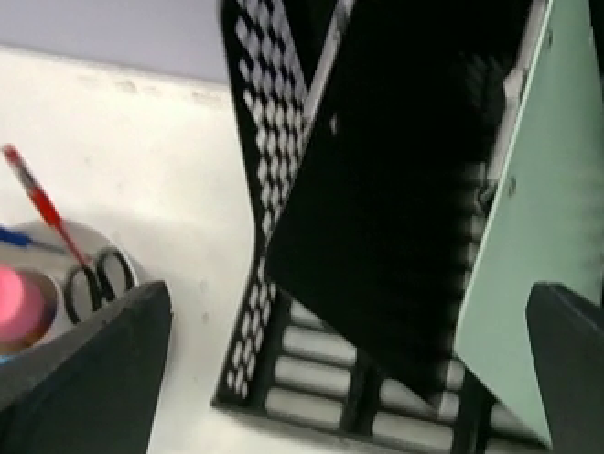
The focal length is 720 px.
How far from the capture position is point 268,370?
0.552 m

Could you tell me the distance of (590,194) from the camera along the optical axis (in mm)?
453

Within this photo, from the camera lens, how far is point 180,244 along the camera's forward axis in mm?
607

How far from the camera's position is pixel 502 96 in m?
0.501

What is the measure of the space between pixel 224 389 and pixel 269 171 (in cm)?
14.7

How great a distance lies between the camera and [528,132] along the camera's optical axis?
297mm

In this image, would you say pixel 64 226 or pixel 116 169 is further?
pixel 116 169

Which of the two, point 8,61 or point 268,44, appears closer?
point 268,44

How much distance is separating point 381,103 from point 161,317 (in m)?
0.240

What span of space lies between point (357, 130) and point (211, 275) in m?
0.281

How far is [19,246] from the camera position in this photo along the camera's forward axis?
52.8cm

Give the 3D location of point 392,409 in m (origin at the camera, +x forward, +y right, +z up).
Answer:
(0.527, 0.067, -0.132)

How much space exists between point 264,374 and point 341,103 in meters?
0.285

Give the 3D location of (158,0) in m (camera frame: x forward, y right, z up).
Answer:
(0.561, -0.111, 0.176)

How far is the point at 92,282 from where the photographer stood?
0.494 meters

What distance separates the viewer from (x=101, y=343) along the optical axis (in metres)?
0.114

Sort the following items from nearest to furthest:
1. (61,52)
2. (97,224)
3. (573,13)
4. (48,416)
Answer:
(48,416)
(573,13)
(97,224)
(61,52)

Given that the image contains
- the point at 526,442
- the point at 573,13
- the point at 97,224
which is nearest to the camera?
the point at 573,13

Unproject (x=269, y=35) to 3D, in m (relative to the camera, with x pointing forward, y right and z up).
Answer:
(0.431, -0.019, 0.115)

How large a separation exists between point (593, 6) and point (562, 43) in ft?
0.298

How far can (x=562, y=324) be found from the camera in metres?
0.123

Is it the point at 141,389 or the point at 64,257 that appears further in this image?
the point at 64,257

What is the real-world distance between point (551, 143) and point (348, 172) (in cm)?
10.0
